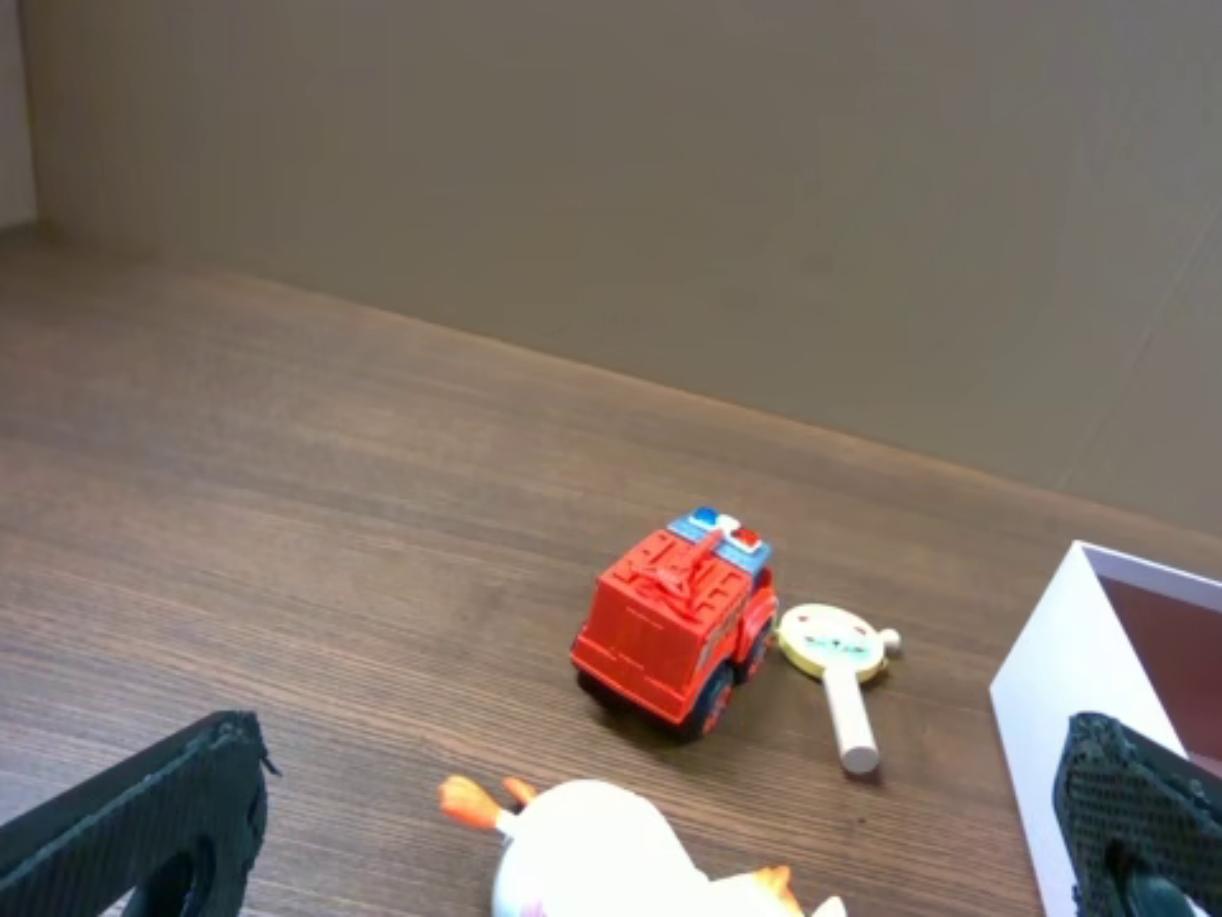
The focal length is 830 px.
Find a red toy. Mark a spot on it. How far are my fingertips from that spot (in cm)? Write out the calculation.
Where the fingertips would meet: pixel (659, 753), depth ≈ 9.5 cm
Red toy: pixel (683, 610), depth ≈ 29.7 cm
Forward = object depth - fingertip depth = 29.7 - 9.5 = 20.2 cm
Right of the fingertips ≈ 0.7 cm
Down from the fingertips ≈ 2.0 cm
Distance = sqrt(forward^2 + right^2 + down^2) = sqrt(20.2^2 + 0.7^2 + 2.0^2) = 20.3 cm
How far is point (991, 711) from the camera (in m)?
0.390
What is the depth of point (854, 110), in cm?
52.3
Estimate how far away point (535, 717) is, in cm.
32.4
